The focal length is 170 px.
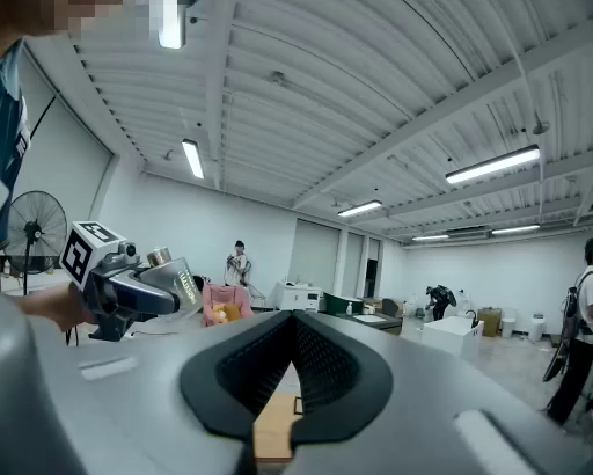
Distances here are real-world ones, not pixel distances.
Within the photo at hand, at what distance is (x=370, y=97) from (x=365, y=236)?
16.047 ft

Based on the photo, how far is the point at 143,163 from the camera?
123.02 inches

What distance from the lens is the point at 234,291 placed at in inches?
96.57

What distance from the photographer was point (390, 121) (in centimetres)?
152.7

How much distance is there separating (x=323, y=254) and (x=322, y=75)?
173.08 inches

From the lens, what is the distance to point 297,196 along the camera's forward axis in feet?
13.759

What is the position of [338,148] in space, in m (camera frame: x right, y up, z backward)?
(0.581, 1.208, -2.195)

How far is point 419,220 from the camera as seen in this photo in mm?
4287

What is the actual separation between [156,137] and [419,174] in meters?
4.393

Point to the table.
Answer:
(271, 426)

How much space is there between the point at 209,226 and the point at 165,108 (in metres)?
2.714

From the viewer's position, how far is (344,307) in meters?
4.026

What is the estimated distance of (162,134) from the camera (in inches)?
85.68

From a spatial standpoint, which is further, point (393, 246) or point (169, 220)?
point (393, 246)

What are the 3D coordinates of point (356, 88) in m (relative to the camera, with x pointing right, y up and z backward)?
(0.551, 1.351, -1.254)

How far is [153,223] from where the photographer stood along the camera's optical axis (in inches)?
132.66

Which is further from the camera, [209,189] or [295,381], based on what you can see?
[209,189]

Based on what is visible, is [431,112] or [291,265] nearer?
[431,112]
